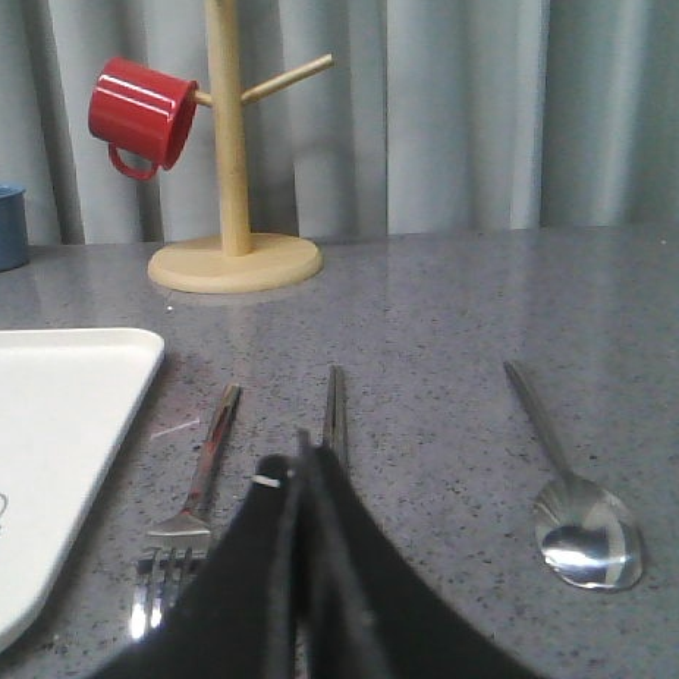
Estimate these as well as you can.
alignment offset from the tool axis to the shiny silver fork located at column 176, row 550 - 4.5 cm to the left, then 10.8 cm down
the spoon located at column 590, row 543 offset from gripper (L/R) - 10.6 cm to the right
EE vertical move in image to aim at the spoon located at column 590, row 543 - Down
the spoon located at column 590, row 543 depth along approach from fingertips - 12.0 cm
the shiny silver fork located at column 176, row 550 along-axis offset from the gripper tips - 12.3 cm
